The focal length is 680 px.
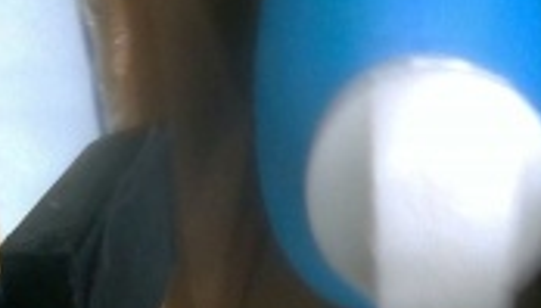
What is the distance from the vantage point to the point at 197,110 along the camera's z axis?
0.160m

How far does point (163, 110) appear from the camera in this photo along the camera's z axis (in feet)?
0.403

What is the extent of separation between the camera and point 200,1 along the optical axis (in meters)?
0.175

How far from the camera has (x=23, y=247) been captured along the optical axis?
0.069m

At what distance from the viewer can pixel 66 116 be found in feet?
0.987

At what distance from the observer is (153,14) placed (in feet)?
0.447

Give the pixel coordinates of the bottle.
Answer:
(421, 17)

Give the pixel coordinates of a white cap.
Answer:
[436,203]
